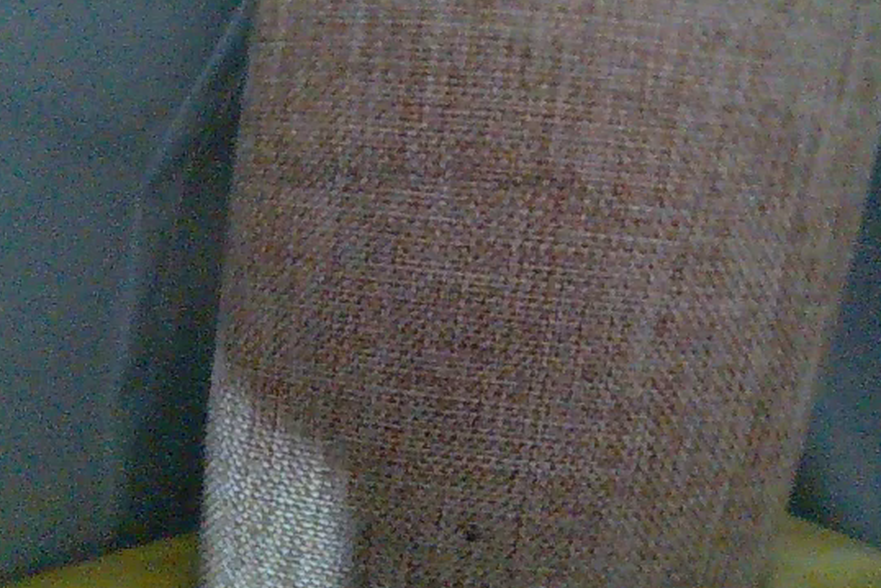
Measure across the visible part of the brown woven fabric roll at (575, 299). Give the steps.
Physical size: about 6.2 cm
Endpoints: (226, 259), (828, 328)
Size in pixels = sqrt((828 - 226)^2 + (328 - 259)^2) = 606 px
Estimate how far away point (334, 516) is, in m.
0.063
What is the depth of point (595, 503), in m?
0.061
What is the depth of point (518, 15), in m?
0.058
